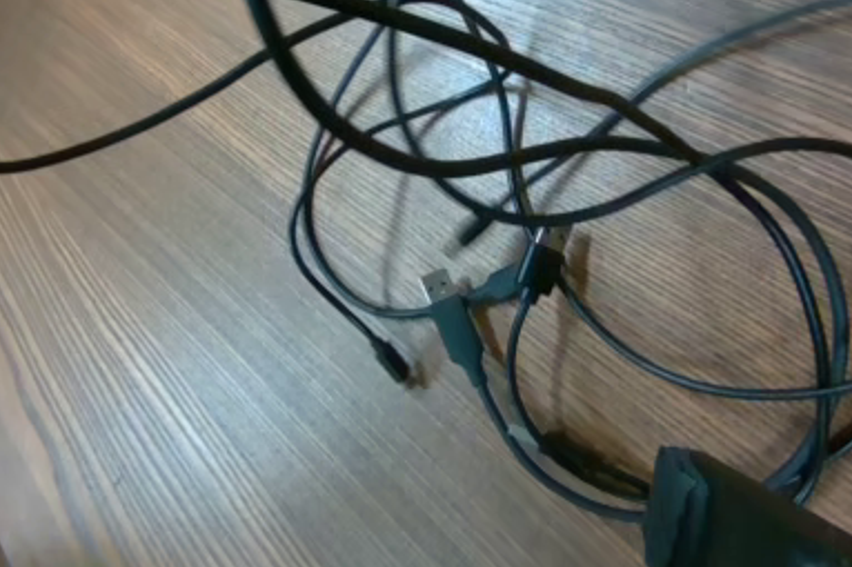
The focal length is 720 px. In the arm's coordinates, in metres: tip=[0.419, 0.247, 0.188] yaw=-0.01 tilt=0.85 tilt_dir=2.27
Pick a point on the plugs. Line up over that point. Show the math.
Plugs: pixel (479, 299)
Where the gripper would land: (660, 402)
Gap right in the picture ≈ -0.066 m
Gap up in the picture ≈ 0.038 m
Picture right, in the arm's axes = (cos(yaw), sin(yaw)) = (cos(-0.01), sin(-0.01)) = (1.000, -0.010)
Picture up, in the arm's axes = (-sin(yaw), cos(yaw)) = (0.010, 1.000)
Move = gap right × picture right + gap up × picture up = -0.066 × (1.000, -0.010) + 0.038 × (0.010, 1.000) = (-0.066, 0.039) m
Target = tip + move = (0.419, 0.247) + (-0.066, 0.039) = (0.353, 0.286) m
Length of the move = √((-0.066)² + 0.039²) = 0.077 m
Already lined up (within 0.02 m)? 0.077 ≥ 0.02, so no
